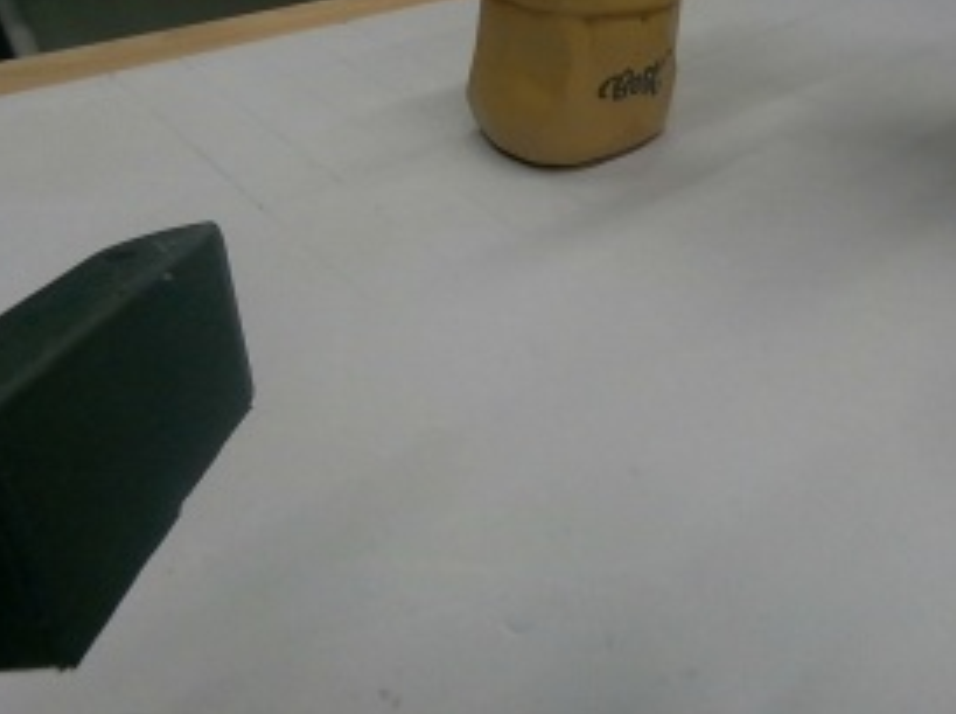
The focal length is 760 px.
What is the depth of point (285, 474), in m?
0.18
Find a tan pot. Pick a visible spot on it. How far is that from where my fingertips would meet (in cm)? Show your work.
Where the fingertips would meet: pixel (619, 265), depth: about 10.8 cm
Tan pot: pixel (576, 29), depth: about 26.4 cm
Forward = object depth - fingertip depth = 26.4 - 10.8 = 15.6 cm
Right of the fingertips: about -0.8 cm
Down from the fingertips: about -8.9 cm
Straight-line distance = sqrt(forward^2 + right^2 + down^2) = sqrt(15.6^2 + (-0.8)^2 + (-8.9)^2) = 18.0 cm
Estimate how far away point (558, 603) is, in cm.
15.6
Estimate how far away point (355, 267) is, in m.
0.24
